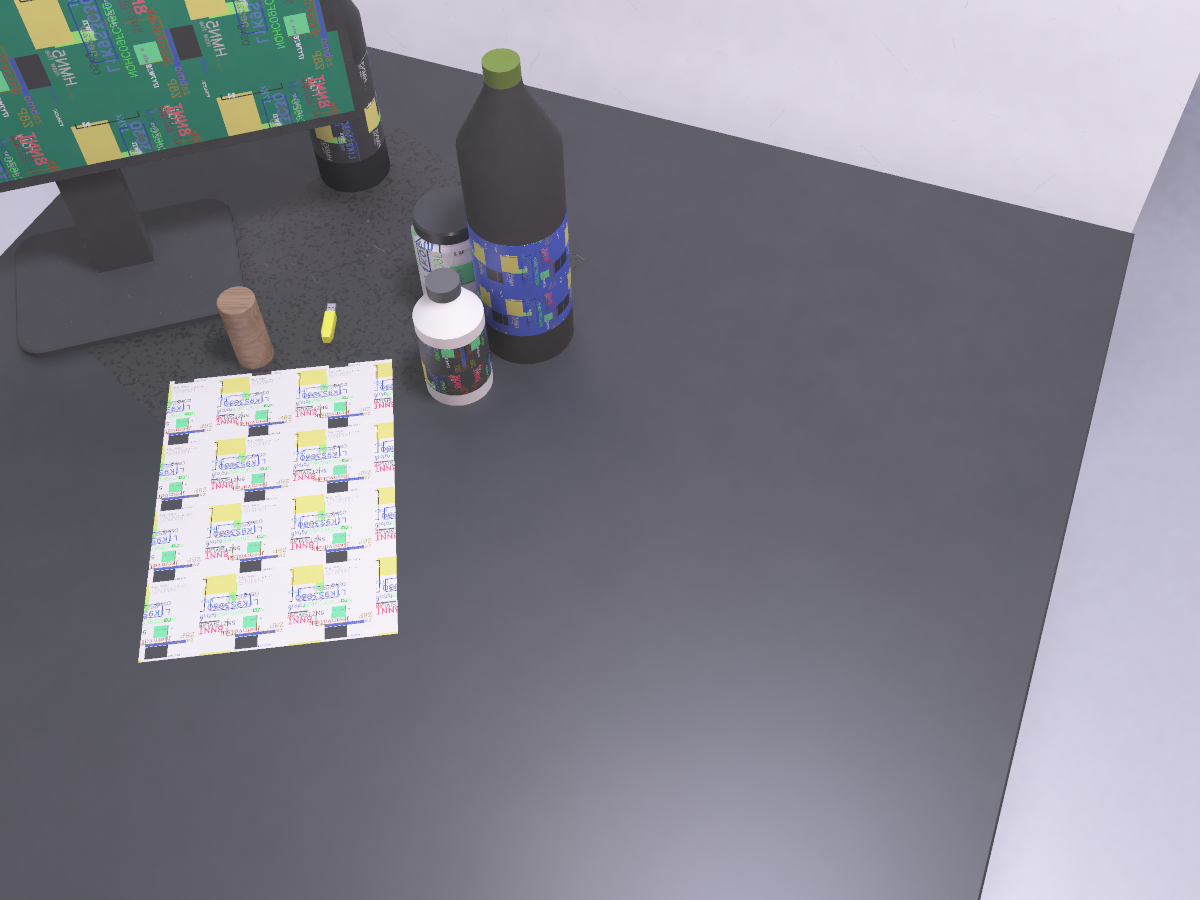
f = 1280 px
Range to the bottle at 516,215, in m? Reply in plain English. About 1.060 m.
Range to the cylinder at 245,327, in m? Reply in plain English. About 1.171 m.
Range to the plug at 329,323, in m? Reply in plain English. About 1.232 m.
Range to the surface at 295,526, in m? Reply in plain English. About 1.109 m.
